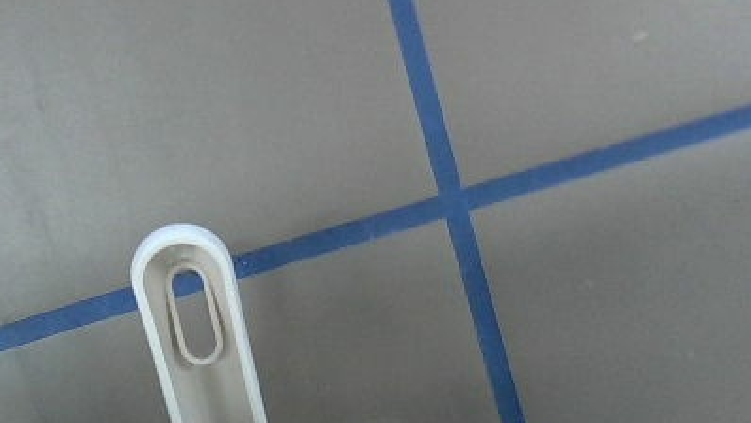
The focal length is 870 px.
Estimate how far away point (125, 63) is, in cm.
34.6
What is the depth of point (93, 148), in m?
0.348
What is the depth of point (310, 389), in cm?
36.0
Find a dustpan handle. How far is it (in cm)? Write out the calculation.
Location: (212, 389)
Edge pixels: (166, 402), (255, 378)
Size in the image = sqrt((255 - 166)^2 + (402 - 378)^2) = 92 px
Actual size: about 3.8 cm
Distance from the camera = focal length * actual size / size in the image = 870 * 3.8 / 92 = 35.9 cm
